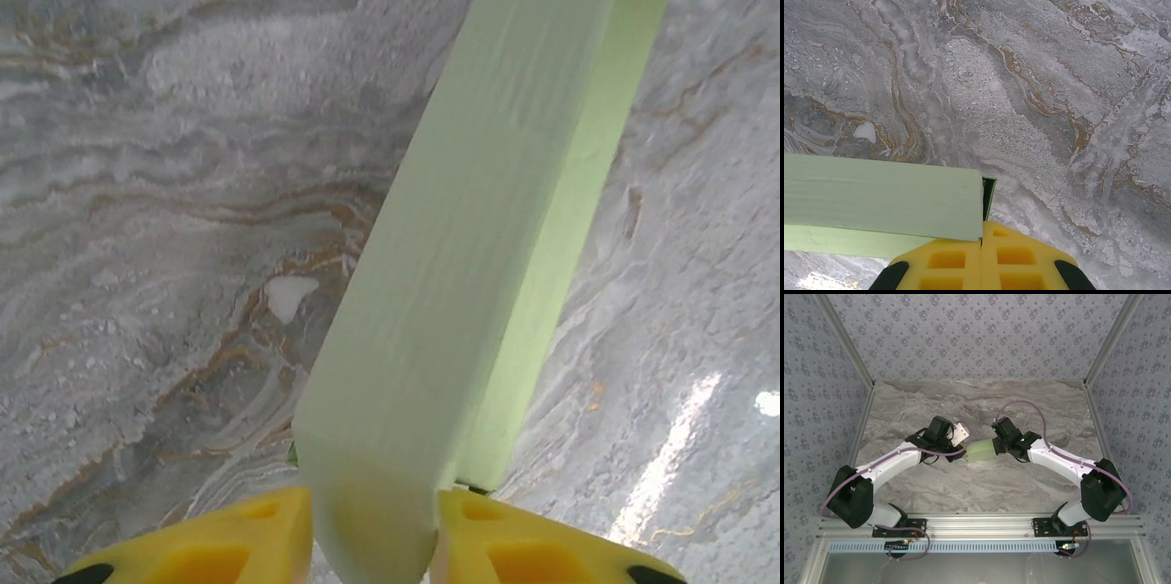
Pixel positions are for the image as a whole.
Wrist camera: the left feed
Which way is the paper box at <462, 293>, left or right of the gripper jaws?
For the paper box at <462, 293>, it's right.

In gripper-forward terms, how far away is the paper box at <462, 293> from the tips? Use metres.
Close to 0.017 metres.

